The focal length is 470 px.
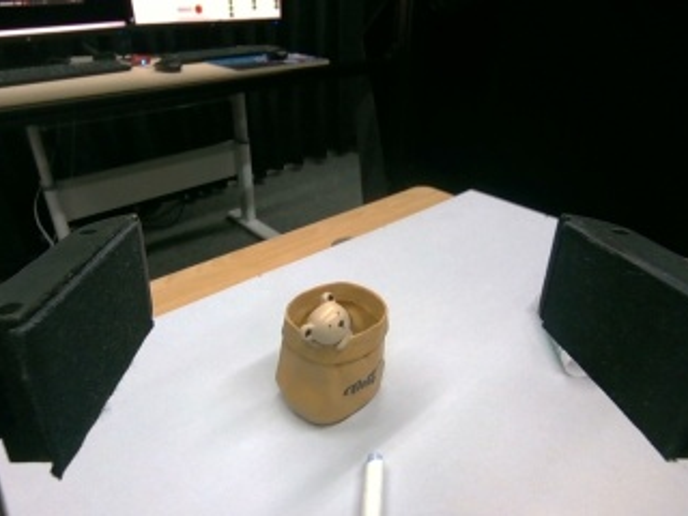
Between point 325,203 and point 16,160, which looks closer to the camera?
point 16,160

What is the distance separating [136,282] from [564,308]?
88 millimetres

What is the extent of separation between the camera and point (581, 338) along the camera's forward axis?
9.6 cm

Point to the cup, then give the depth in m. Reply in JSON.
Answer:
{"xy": [334, 353], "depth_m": 0.314}

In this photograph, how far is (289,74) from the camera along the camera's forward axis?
4.462 ft

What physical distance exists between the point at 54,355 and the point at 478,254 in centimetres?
55.2

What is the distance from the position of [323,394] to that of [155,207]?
2.147 metres

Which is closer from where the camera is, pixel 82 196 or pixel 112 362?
pixel 112 362

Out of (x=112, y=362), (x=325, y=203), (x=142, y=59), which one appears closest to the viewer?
(x=112, y=362)

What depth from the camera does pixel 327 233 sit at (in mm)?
664

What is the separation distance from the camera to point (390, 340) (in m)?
0.435

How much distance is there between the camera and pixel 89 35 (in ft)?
4.680

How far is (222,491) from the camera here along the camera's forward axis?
30.0cm

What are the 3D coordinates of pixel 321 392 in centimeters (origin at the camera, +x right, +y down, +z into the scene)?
(-1.6, 9.5, 33.0)

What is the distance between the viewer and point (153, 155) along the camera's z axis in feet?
7.004

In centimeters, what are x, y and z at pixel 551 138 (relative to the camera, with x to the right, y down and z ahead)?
(46.6, -26.9, 108.1)

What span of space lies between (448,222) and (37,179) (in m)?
1.644

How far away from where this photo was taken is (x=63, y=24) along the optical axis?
1.366 metres
